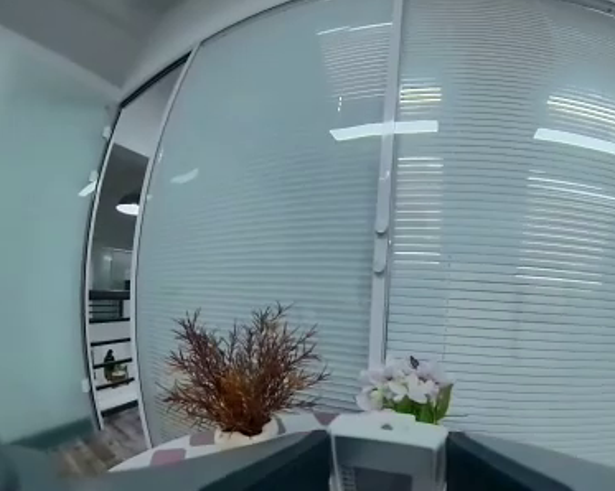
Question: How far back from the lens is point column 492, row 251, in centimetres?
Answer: 50.4

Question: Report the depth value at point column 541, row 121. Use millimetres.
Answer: 507

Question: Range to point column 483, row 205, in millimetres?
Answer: 540

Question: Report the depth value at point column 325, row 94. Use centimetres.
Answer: 85.1

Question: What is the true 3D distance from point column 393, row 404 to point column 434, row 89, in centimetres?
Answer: 86.1

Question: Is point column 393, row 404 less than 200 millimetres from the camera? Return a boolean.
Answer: False

